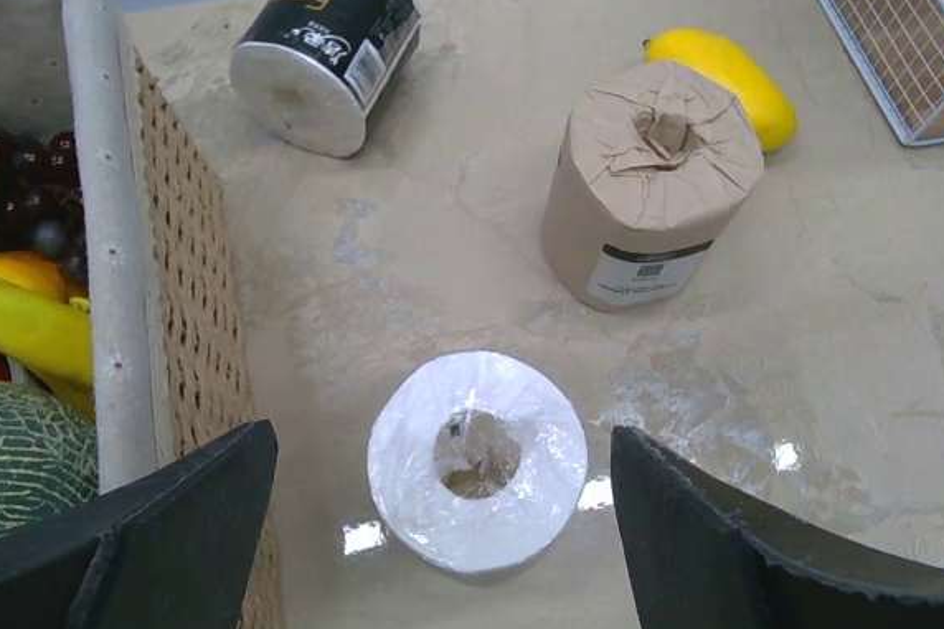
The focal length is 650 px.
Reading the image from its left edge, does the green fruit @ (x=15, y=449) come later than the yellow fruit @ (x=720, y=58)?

no

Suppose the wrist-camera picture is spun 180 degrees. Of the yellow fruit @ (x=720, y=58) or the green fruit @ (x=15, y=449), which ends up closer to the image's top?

the green fruit

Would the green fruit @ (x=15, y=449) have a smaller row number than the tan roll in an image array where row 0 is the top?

no

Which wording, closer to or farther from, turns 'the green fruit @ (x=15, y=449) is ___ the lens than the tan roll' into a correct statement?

closer to

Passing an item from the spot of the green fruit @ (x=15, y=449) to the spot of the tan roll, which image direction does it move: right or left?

right

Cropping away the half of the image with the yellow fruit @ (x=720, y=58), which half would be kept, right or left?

left

